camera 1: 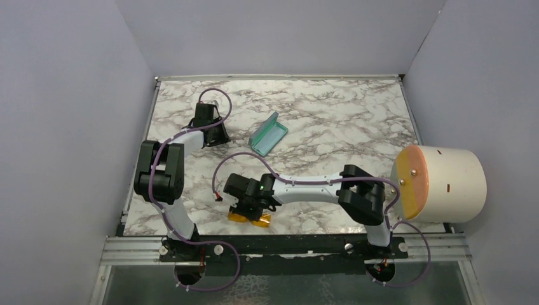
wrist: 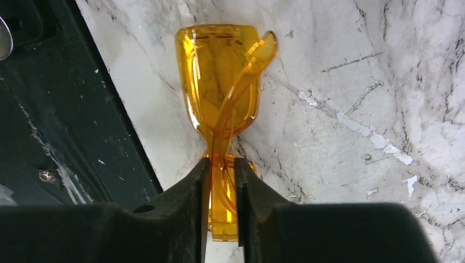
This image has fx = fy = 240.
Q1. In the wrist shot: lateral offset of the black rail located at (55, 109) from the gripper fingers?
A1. Just about 11.2 centimeters left.

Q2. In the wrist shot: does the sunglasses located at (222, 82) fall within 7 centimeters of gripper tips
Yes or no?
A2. yes

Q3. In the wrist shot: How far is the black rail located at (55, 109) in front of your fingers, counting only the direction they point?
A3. I'd say 3.2 centimeters.

